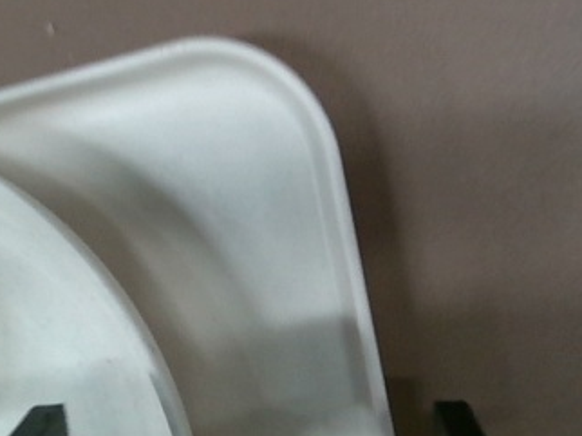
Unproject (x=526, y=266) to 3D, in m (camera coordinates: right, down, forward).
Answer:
(0.056, 0.012, 0.168)

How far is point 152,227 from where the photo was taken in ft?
0.62

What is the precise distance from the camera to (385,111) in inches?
6.82

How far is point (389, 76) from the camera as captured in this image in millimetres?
172

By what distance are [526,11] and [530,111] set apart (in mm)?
23

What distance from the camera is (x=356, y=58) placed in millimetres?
174

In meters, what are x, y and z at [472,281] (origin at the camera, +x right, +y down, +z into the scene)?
(0.044, 0.015, 0.172)

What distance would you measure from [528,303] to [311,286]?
5.3 cm

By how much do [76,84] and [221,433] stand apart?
0.10m

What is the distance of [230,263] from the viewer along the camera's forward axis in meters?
0.18

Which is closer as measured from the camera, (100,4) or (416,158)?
(416,158)

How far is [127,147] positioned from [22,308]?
5.4 centimetres

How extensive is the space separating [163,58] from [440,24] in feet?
0.23

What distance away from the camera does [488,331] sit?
17.2 centimetres

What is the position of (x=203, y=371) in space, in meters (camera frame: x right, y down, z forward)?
(-0.023, 0.040, 0.189)

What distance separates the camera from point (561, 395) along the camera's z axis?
0.17m

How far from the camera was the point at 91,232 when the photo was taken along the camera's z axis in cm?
19.2

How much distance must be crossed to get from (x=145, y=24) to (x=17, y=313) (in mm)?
88

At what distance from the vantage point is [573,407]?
0.550 feet
